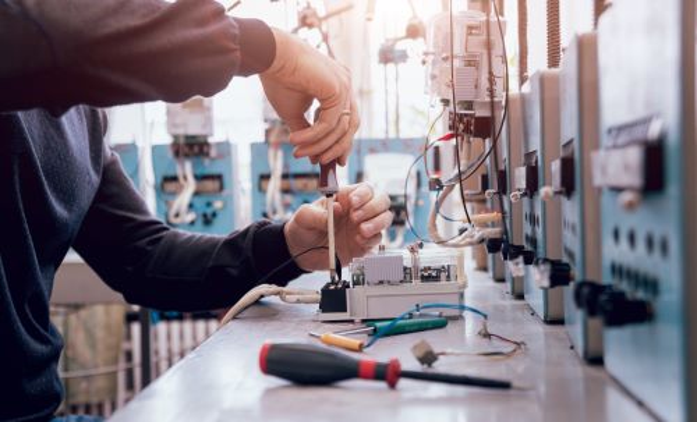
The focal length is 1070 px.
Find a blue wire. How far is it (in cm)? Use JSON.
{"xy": [416, 309], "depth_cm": 108.7}
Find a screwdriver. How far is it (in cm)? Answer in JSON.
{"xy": [349, 368], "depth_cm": 85.2}
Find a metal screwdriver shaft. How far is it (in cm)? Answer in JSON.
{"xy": [329, 194], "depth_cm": 114.5}
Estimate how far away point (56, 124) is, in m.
1.272
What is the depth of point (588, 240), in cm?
89.0
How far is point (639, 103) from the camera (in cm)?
77.4
